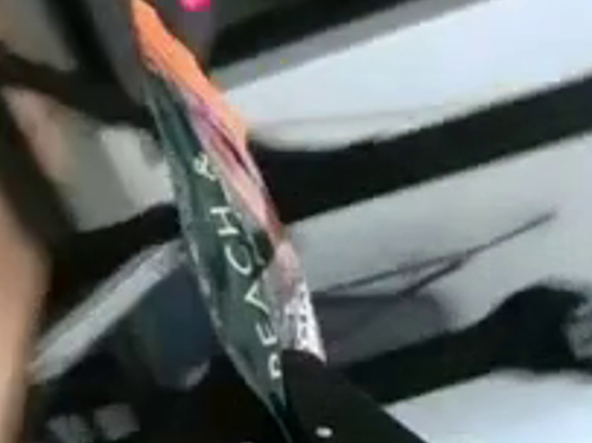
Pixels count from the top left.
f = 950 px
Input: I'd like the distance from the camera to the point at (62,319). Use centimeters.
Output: 73.7 cm
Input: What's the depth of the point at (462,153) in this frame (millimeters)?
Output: 696 mm
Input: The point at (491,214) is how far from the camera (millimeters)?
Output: 2895 mm
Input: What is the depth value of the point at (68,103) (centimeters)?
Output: 65.4 cm
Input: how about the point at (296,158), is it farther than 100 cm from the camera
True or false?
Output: false
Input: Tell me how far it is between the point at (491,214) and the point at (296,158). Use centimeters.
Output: 227.3 cm
